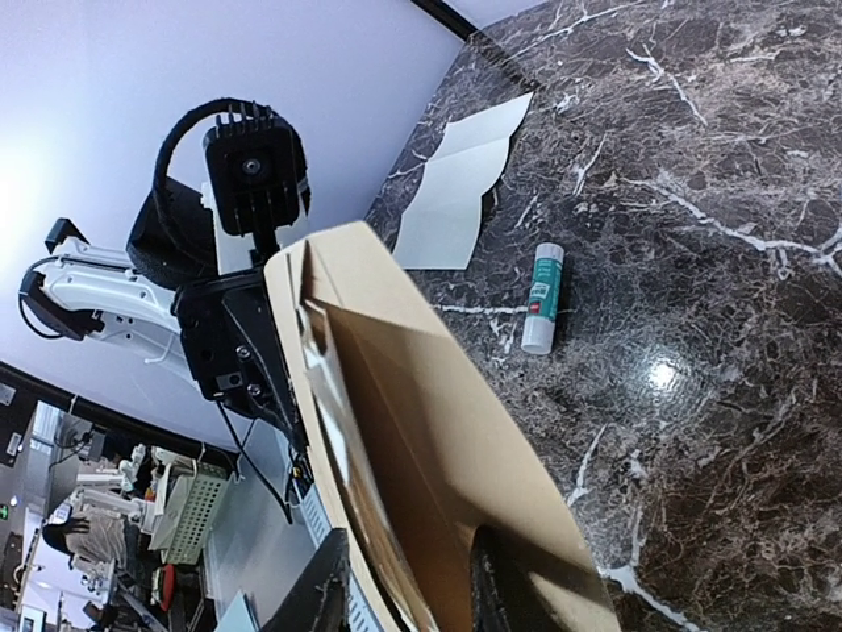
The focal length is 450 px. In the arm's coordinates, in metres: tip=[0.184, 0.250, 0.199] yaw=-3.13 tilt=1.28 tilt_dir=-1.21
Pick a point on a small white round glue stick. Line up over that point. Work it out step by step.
Small white round glue stick: pixel (540, 328)
Spot straight below the gripper: (410, 546)
Error right in the picture ≈ -0.059 m, after correcting for the viewing angle (in raw pixels, the point is right of the landing spot)
Error up in the picture ≈ 0.181 m
Picture right, in the arm's axes = (cos(yaw), sin(yaw)) = (cos(-3.13), sin(-3.13)) = (-1.000, -0.012)
Picture up, in the arm's axes = (-sin(yaw), cos(yaw)) = (0.012, -1.000)
Move = error right × picture right + error up × picture up = -0.059 × (-1.000, -0.012) + 0.181 × (0.012, -1.000) = (0.061, -0.180) m
Target = tip + move = (0.184, 0.250) + (0.061, -0.180) = (0.245, 0.070) m
Distance to move = √(0.061² + (-0.180)²) = 0.190 m
Lined up before moving (within 0.02 m)? 0.190 ≥ 0.02, so no
